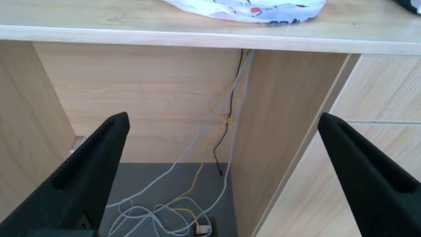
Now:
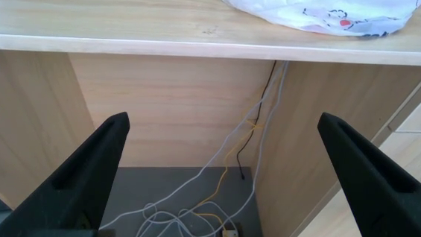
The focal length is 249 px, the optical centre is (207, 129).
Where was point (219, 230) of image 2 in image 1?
[192, 225]
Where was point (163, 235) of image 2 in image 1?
[137, 229]
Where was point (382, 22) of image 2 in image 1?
[290, 9]
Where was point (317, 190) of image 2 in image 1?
[272, 183]
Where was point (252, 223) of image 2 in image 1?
[227, 218]
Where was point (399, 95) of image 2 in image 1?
[326, 84]
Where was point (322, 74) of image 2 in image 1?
[276, 66]
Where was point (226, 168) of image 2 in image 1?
[201, 163]
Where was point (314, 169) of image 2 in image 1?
[270, 162]
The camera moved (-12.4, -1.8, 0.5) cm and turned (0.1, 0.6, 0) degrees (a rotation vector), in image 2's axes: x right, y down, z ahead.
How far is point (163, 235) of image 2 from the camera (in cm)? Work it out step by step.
Match in image 1: (137, 229)
Lens distortion: small
Corrected for the turn = (137, 229) rotated by (-0.1, -0.6, 0) degrees = (134, 230)
Disparity in x = 134 - 163 = -29 px
Pixels from centre = 134 - 207 = -73 px
Depth = (focal length · move right - pixels from centre · move ahead) / disparity = (249 · (-12.4) - (-73) · 0.5) / (-29) = (-3087.6 - (-36.5)) / (-29) = -3051.1 / (-29) = 105.2 cm
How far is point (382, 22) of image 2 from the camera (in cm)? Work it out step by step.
Match in image 1: (290, 9)
Lens distortion: small
Corrected for the turn = (290, 9) rotated by (-0.1, -0.6, 0) degrees = (287, 10)
Disparity in x = 287 - 382 = -95 px
Pixels from centre = 287 - 207 = 80 px
Depth = (focal length · move right - pixels from centre · move ahead) / disparity = (249 · (-12.4) - 80 · 0.5) / (-95) = (-3087.6 - 40) / (-95) = -3127.6 / (-95) = 32.9 cm
